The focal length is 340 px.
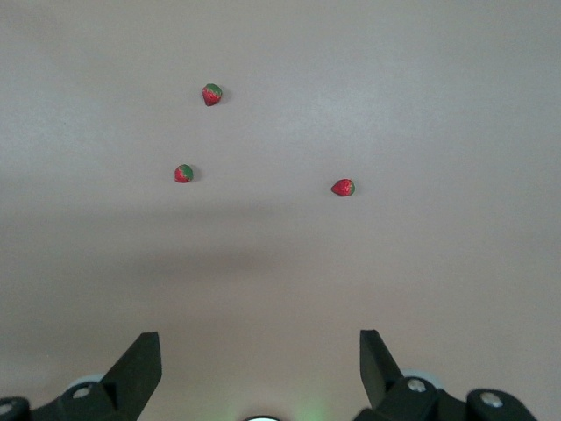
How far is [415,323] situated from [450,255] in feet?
0.495

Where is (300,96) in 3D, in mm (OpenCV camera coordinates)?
(31, -203, 598)

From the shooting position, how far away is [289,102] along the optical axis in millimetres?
601

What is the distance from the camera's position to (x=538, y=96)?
1.933ft

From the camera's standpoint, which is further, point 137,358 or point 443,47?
point 443,47

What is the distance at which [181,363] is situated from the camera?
2.279ft

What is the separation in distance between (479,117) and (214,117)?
47.2cm

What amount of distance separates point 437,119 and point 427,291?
1.068 feet

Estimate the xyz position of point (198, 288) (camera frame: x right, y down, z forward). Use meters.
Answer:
(-0.165, 0.150, 0.665)

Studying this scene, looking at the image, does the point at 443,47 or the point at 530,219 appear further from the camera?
the point at 530,219

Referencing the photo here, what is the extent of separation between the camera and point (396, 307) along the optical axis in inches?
26.28

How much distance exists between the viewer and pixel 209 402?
71.3 cm

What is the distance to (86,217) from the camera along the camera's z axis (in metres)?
0.642

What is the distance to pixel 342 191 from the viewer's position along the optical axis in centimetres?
61.3

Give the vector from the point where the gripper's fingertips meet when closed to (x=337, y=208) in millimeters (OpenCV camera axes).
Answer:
(112, -66, 470)

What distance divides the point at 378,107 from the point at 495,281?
0.407 m

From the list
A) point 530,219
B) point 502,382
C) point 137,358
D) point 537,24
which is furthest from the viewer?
point 502,382

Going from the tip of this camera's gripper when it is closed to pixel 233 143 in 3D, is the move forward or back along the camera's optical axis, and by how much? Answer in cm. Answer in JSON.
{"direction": "forward", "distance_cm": 45.1}

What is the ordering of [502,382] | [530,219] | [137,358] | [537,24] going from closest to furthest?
[137,358] < [537,24] < [530,219] < [502,382]

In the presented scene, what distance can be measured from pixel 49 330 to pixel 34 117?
1.378 ft

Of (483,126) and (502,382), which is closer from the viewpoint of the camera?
(483,126)

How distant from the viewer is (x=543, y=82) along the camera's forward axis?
585 mm

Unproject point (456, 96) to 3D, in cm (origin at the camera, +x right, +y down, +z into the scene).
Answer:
(30.5, -20.4, 59.2)

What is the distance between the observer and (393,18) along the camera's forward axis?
1.874 feet

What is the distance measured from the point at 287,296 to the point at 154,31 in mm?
538

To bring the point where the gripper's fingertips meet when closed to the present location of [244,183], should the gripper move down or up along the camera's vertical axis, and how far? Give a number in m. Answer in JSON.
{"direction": "up", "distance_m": 0.112}

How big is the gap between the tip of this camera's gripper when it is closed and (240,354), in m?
0.580
